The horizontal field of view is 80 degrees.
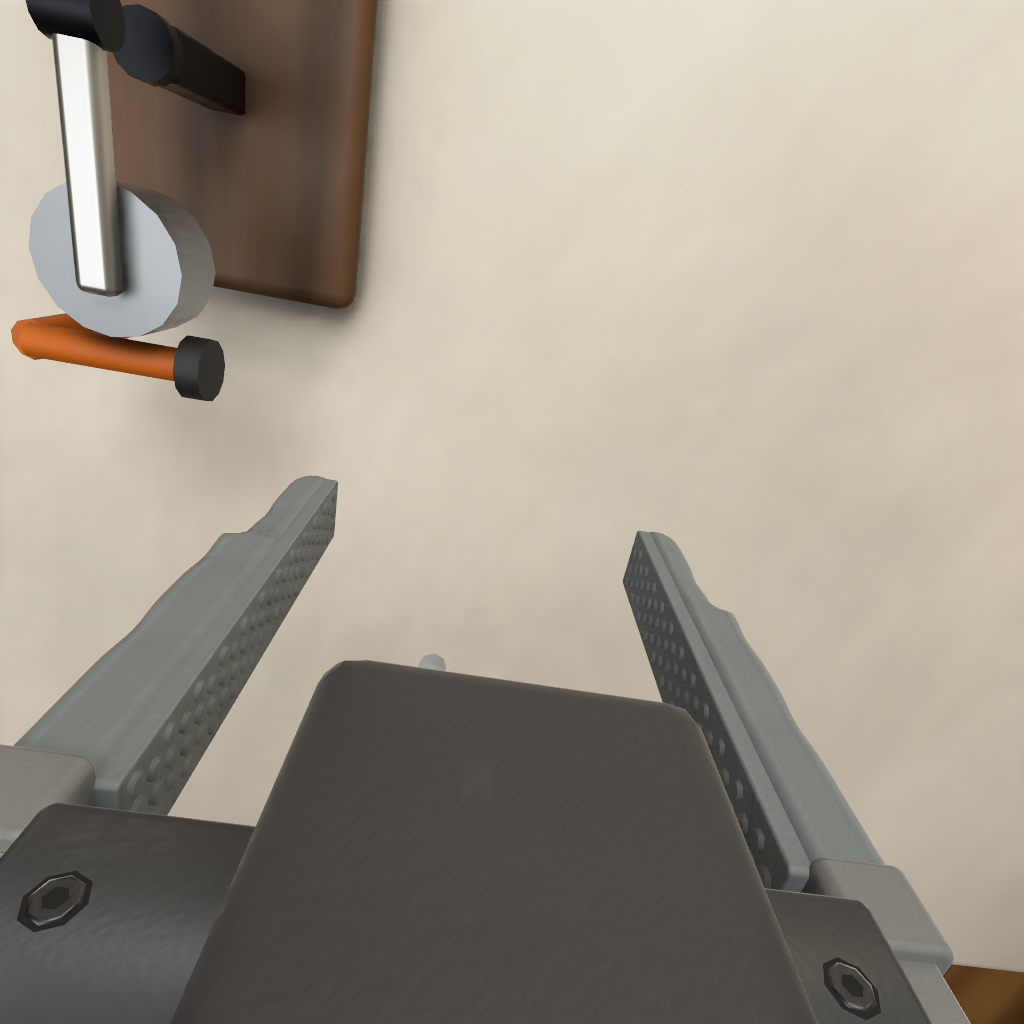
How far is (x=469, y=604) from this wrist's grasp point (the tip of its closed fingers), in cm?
20.6

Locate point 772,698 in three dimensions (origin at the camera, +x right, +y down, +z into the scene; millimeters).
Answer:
(46, 33, 108)

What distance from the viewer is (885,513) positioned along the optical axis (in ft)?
1.129

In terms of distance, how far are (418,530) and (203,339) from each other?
0.531 ft

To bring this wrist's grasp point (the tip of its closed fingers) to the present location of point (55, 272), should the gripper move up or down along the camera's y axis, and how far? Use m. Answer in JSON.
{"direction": "up", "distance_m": 0.081}

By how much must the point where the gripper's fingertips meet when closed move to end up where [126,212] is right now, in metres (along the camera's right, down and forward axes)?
(-0.109, -0.096, 0.017)

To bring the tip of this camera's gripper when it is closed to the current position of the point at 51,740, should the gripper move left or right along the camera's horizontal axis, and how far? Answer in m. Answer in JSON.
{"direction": "left", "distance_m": 0.048}

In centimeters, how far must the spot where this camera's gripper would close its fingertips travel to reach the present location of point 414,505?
17.9

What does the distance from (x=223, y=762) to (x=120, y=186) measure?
1.191 feet

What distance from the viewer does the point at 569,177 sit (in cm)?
27.7

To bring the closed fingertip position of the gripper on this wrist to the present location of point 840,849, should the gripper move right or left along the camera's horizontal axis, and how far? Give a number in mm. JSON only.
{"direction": "right", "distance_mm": 50}

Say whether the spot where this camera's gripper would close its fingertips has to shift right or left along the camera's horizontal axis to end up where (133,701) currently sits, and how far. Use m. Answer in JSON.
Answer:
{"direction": "left", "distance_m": 0.043}

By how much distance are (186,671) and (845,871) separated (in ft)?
0.301

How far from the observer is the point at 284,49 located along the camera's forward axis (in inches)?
9.56

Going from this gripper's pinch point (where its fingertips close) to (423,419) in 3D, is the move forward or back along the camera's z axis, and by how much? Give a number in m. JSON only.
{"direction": "forward", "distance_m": 0.153}

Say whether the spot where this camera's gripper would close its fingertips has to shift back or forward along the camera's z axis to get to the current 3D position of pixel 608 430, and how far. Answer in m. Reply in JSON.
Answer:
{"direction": "forward", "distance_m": 0.156}

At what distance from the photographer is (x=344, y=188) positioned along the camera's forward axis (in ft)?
0.863

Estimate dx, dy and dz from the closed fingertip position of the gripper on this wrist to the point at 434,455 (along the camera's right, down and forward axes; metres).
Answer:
(-0.034, -0.036, 0.161)

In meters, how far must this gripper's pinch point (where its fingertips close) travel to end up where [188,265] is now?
0.131

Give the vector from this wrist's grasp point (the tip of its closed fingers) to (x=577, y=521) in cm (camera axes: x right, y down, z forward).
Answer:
(4.4, 0.0, 17.7)
